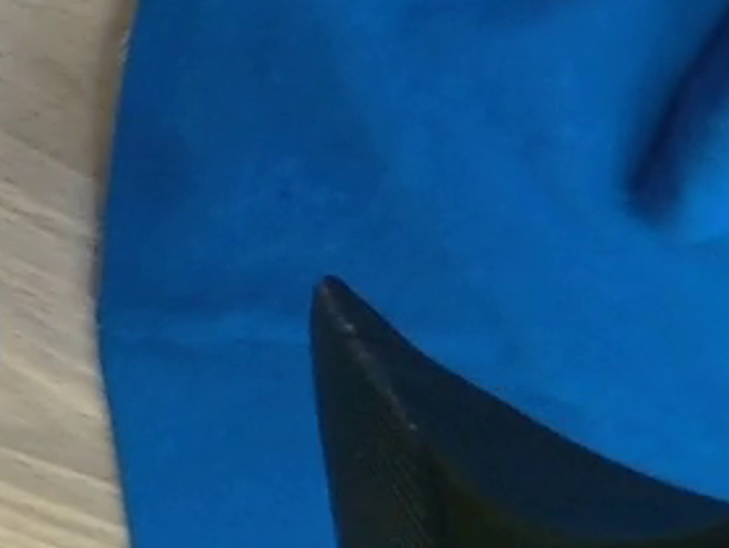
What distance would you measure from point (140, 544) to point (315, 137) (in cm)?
9.4

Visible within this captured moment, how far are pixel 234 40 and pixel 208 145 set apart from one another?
1.9 cm

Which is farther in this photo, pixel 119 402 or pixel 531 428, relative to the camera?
pixel 119 402

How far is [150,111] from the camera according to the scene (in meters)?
0.172

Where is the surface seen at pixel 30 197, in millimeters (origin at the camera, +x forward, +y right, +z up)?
(175, -59, 13)

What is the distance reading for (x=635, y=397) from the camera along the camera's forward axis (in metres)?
0.216

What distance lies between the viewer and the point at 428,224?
0.188 metres

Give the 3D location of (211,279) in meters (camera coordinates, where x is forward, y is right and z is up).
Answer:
(0.187, -0.028, -0.001)

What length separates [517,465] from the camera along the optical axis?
8.5 centimetres

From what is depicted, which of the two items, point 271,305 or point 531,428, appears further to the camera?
point 271,305

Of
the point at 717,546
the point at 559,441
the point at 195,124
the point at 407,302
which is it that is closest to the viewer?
the point at 717,546

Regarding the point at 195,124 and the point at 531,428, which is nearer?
the point at 531,428

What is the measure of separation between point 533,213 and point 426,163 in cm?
2.2

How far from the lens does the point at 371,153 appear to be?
0.182m

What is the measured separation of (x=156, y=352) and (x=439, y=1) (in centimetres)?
8.2

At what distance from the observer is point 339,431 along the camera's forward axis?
13.3 centimetres

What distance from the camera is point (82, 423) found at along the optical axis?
198 mm

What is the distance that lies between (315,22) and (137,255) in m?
0.052

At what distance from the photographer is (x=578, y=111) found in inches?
7.22

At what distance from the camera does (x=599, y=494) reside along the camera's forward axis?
3.05 inches

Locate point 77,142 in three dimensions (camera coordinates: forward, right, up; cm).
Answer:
(17.3, -5.0, 2.3)

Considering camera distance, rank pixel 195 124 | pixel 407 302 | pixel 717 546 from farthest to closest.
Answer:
pixel 407 302 → pixel 195 124 → pixel 717 546

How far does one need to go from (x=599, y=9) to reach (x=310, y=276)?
0.223 ft
